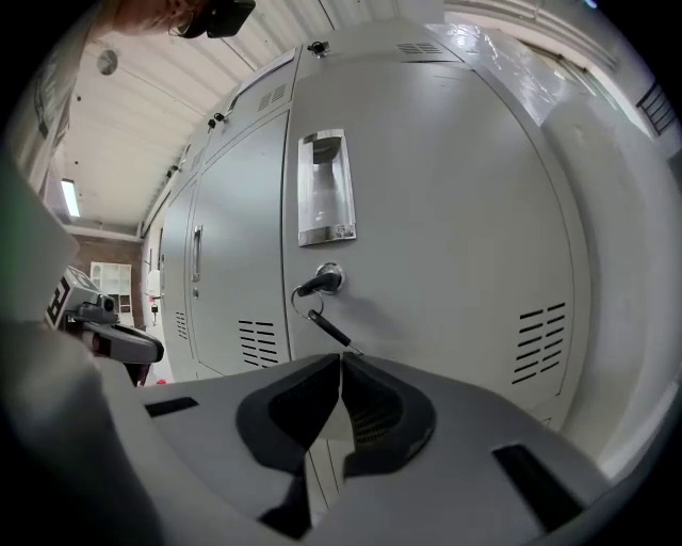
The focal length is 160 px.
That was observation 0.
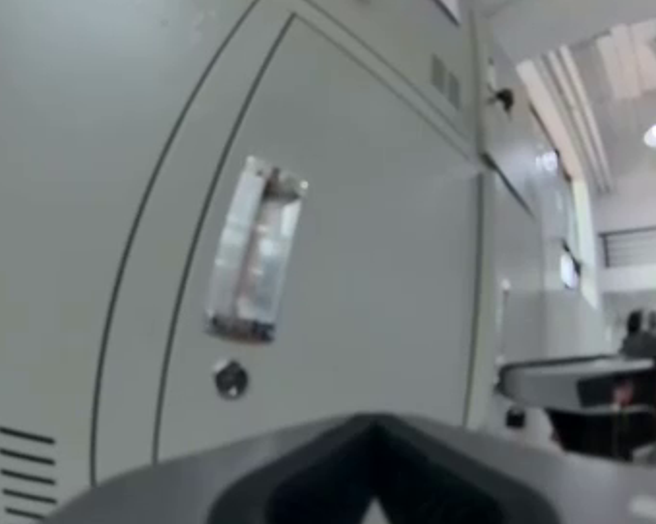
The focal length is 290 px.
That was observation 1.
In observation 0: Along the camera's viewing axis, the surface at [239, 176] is 8.1 inches out.
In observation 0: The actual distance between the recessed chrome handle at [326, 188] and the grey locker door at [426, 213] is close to 3.7 inches.
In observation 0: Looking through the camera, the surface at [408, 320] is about 4.6 inches away.
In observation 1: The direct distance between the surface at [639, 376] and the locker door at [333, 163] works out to 10.3 inches.
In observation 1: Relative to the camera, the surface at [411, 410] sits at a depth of 9.2 inches.
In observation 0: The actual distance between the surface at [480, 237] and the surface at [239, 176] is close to 12.2 inches.
